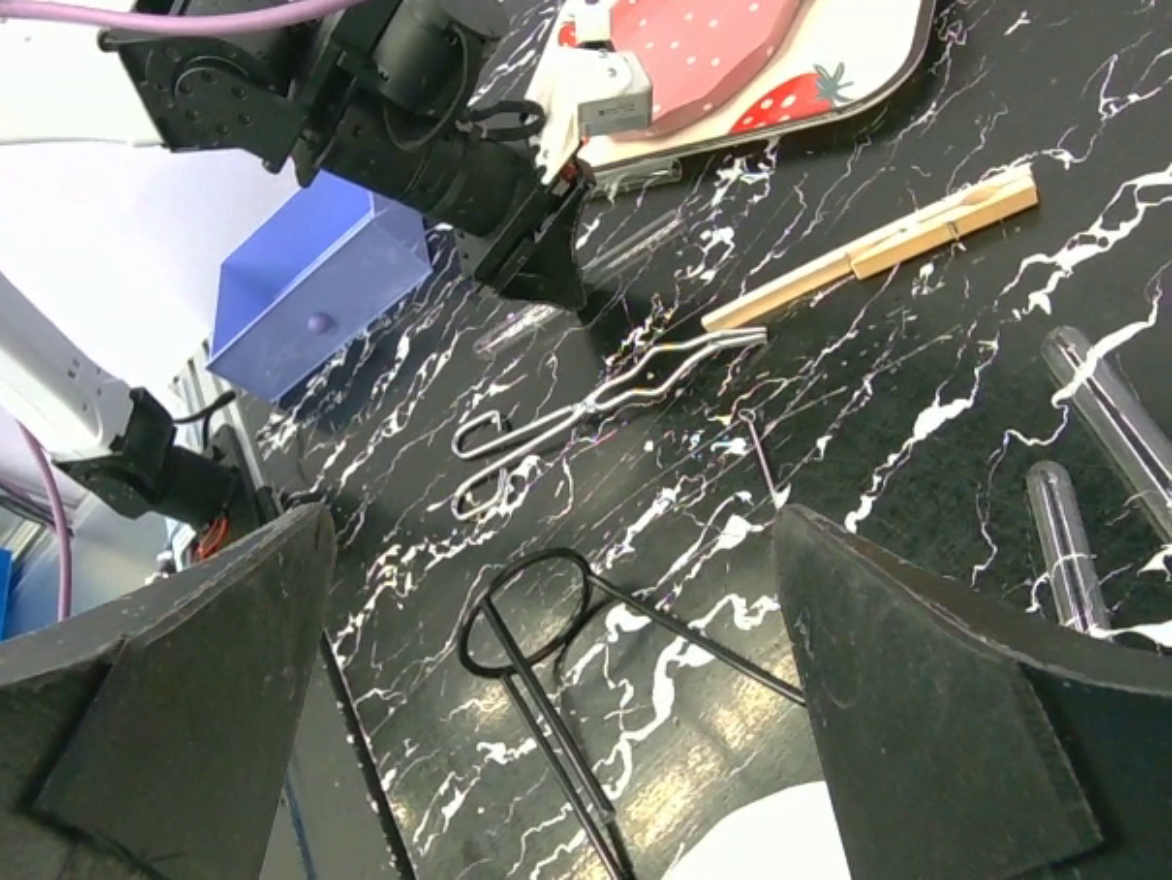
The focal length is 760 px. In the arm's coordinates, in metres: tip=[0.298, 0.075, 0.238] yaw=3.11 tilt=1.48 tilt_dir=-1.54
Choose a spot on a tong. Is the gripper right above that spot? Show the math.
Tong: at (524, 439)
Going straight down, the gripper lands at: (871, 730)
Error right in the picture: about -0.182 m
Error up in the picture: about 0.208 m
Picture right, in the arm's axes = (cos(yaw), sin(yaw)) = (cos(3.11), sin(3.11)) = (-1.000, 0.032)
Picture up, in the arm's axes = (-sin(yaw), cos(yaw)) = (-0.032, -1.000)
Move = error right * picture right + error up * picture up = -0.182 * (-1.000, 0.032) + 0.208 * (-0.032, -1.000) = (0.175, -0.214) m
Target = tip + move = (0.298, 0.075) + (0.175, -0.214) = (0.473, -0.139) m
Distance to move = sqrt(0.175^2 + (-0.214)^2) = 0.276 m
Lined up (within 0.02 m)? 0.276 >= 0.02, so no
